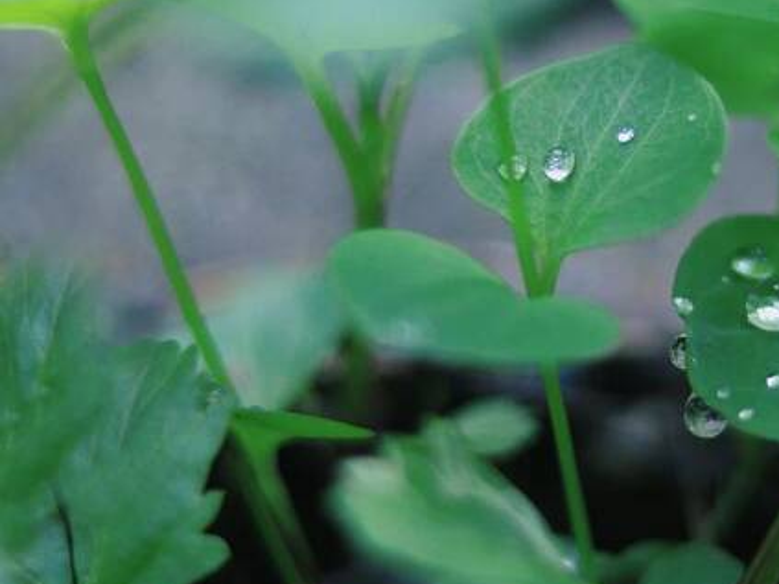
### Hey, which is nearer the camera, the thin plant stem located at (533, 290) or the heart-shaped leaf located at (459, 306)?
The heart-shaped leaf

### How long is the heart-shaped leaf located at (459, 306) in reality?
0.6 in

